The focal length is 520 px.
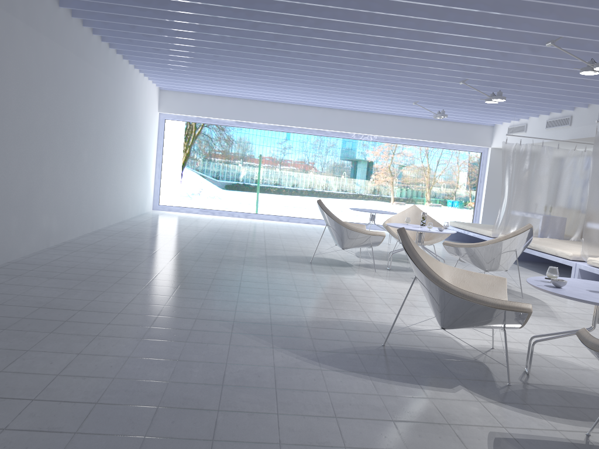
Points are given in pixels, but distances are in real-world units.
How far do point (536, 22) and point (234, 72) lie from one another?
177 inches

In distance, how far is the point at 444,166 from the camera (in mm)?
12847

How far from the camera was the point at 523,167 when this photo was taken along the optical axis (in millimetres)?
8273

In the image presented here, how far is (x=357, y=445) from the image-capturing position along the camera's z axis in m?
2.01

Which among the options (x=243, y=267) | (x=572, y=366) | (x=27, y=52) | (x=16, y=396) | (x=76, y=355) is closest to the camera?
(x=16, y=396)

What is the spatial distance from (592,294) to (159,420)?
228 cm

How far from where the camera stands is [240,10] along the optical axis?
5.00 metres

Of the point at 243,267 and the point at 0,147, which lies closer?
the point at 0,147

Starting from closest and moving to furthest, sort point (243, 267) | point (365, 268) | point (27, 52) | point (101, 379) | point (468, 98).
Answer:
1. point (101, 379)
2. point (27, 52)
3. point (243, 267)
4. point (365, 268)
5. point (468, 98)

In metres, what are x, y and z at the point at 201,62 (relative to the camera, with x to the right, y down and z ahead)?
(-1.39, -2.31, 7.38)

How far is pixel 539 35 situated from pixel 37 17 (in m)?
4.66

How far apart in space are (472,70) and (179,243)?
166 inches

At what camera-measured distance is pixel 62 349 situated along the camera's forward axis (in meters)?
2.69

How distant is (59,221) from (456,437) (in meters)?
4.96

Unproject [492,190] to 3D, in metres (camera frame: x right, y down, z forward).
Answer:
(4.15, -0.74, 11.17)

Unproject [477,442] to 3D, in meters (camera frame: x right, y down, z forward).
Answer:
(0.73, 0.89, 2.12)

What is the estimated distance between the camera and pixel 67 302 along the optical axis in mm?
3533

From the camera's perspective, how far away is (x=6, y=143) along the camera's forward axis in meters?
4.39

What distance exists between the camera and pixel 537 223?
8.39 m

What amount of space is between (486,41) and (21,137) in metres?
4.52

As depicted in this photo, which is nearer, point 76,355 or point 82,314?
point 76,355

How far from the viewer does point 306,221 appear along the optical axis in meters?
11.1

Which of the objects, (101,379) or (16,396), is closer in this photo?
(16,396)
